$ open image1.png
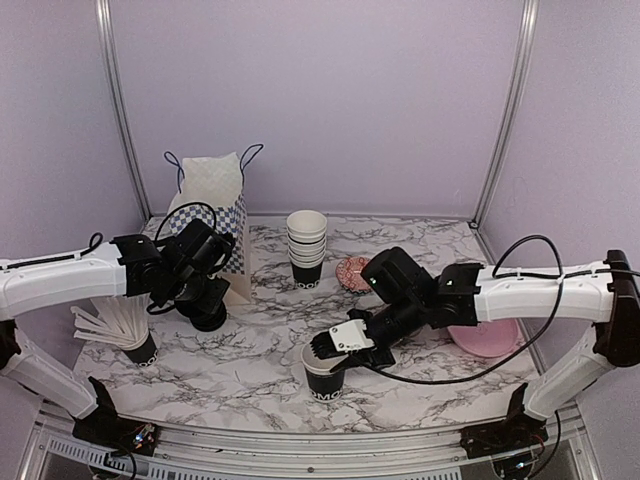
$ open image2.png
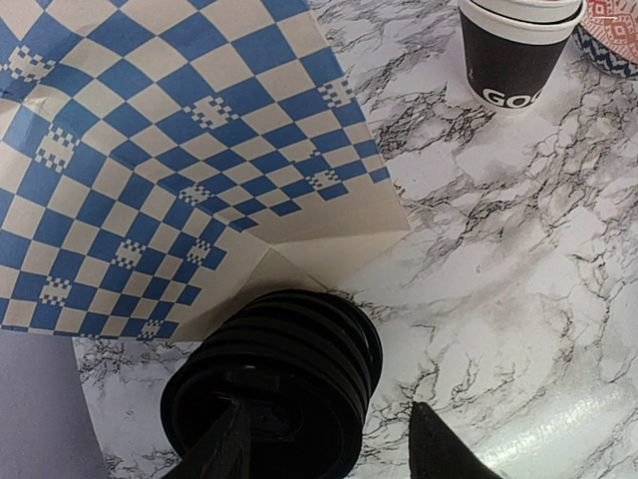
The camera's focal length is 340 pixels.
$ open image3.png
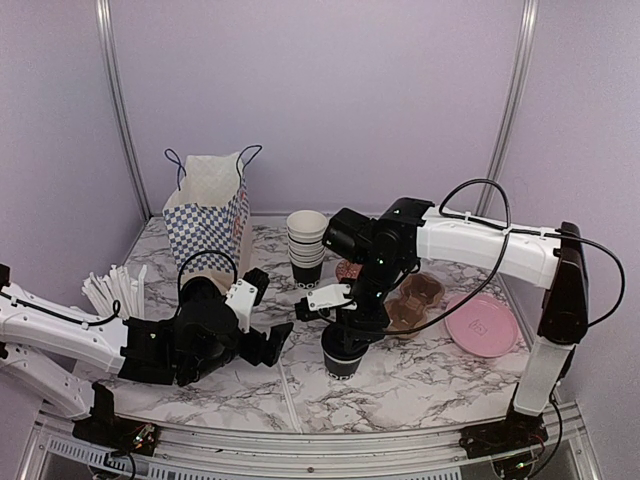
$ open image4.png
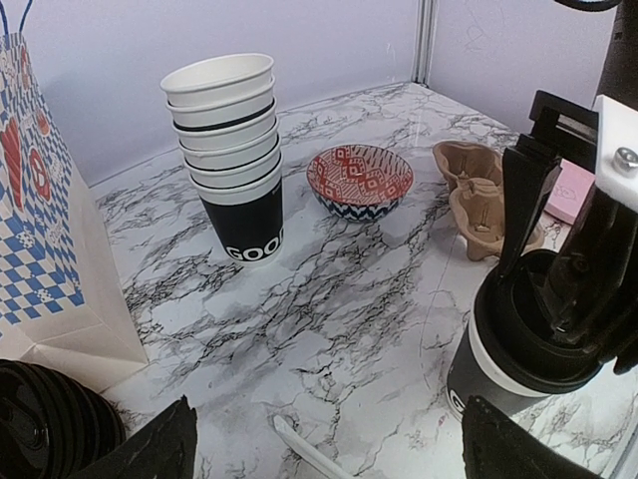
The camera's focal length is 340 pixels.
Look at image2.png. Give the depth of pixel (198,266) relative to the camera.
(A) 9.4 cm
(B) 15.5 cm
B
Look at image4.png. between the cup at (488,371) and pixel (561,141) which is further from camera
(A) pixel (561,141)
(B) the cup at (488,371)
B
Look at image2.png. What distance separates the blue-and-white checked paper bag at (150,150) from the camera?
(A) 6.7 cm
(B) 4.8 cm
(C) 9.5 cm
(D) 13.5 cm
C
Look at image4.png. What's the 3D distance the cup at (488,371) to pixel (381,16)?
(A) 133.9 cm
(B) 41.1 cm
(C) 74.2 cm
C
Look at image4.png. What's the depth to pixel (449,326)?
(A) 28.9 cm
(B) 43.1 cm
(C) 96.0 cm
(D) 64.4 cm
A
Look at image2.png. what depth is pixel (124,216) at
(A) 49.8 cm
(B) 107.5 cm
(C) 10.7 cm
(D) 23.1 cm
C
